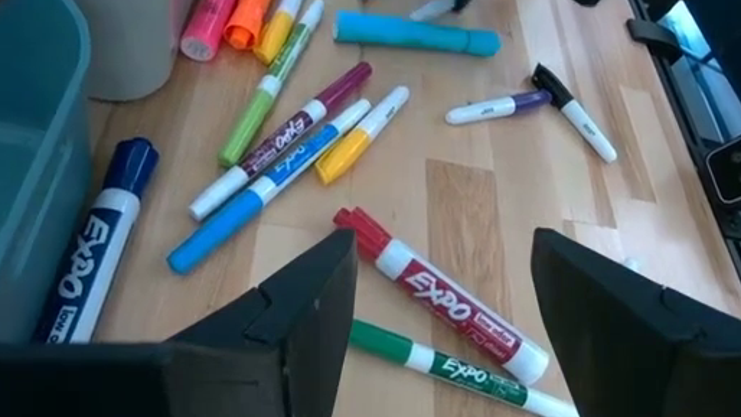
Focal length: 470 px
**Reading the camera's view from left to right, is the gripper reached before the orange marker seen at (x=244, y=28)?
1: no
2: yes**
1: no

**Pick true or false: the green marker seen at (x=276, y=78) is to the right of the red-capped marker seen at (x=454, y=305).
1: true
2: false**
2: false

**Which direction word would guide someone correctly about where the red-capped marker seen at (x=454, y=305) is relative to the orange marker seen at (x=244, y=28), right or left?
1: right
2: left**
1: right

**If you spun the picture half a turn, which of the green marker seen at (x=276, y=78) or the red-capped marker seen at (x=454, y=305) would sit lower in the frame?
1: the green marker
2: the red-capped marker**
1: the green marker

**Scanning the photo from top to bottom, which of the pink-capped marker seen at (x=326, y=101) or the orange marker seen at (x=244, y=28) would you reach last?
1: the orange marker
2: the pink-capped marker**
2: the pink-capped marker

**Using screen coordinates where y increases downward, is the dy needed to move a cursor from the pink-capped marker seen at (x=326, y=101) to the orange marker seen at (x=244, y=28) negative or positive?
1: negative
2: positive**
1: negative

